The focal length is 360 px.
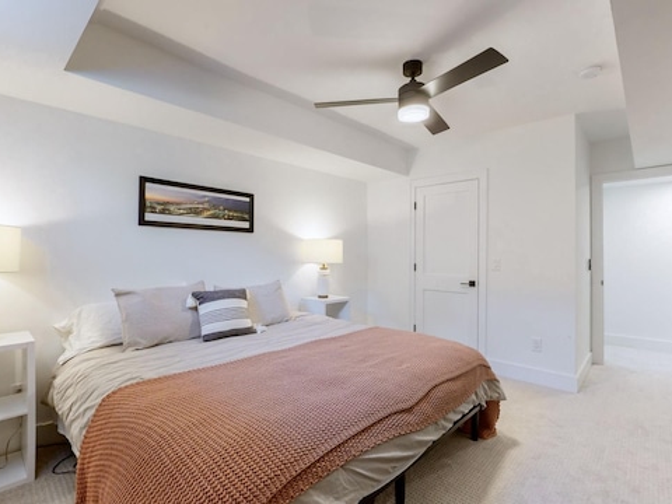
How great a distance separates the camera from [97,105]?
232 cm

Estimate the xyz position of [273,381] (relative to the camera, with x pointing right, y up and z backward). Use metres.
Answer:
(-0.27, -0.57, -1.59)

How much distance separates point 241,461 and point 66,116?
251 centimetres

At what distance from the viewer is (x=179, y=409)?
4.32 ft

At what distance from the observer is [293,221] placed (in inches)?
149

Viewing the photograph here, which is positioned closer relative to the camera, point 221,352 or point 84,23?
point 84,23

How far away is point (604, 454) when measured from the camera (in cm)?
205

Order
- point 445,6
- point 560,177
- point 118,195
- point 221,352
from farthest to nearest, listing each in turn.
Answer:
point 560,177 → point 118,195 → point 221,352 → point 445,6

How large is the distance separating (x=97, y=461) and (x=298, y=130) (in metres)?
2.53

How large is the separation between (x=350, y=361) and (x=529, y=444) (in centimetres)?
132

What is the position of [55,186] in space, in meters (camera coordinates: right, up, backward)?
(-1.80, 0.42, -2.35)

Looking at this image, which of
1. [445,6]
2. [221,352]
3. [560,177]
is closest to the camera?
[445,6]

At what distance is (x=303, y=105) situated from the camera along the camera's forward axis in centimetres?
303

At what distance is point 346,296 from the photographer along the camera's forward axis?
4307mm

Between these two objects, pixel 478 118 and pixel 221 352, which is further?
pixel 478 118

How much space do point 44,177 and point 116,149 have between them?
479mm

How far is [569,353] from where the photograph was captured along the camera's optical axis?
3035 millimetres

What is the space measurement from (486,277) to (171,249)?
2917mm

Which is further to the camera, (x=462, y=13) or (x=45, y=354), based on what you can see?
(x=45, y=354)

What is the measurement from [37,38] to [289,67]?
129 centimetres

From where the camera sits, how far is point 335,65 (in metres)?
2.30

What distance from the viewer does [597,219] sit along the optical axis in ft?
12.4

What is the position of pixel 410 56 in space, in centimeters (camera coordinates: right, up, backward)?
(46, 120, -217)
